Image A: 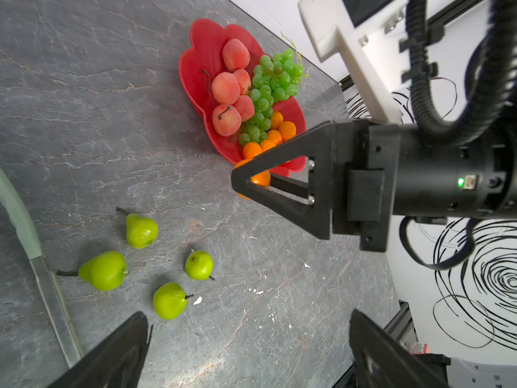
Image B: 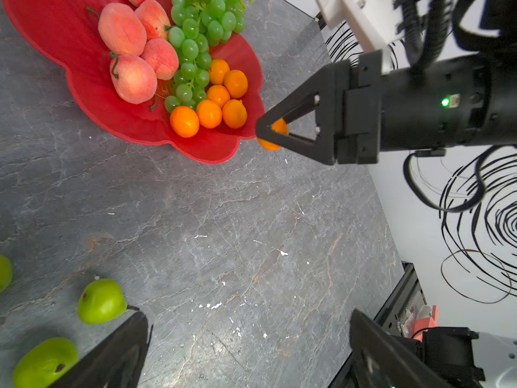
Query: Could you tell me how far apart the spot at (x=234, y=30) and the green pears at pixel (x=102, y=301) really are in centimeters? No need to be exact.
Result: approx 32cm
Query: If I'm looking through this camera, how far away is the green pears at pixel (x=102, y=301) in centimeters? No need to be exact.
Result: About 16cm from the camera.
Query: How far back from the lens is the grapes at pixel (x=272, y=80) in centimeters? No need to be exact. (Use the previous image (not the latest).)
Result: Roughly 38cm from the viewpoint.
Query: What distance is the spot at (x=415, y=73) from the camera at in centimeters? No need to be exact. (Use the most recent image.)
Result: The camera is 15cm from the spot at (x=415, y=73).
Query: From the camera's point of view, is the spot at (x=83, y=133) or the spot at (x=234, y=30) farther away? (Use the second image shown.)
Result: That's the spot at (x=234, y=30).
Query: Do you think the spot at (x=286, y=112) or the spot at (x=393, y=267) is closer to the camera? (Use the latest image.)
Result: The spot at (x=286, y=112) sits closer.
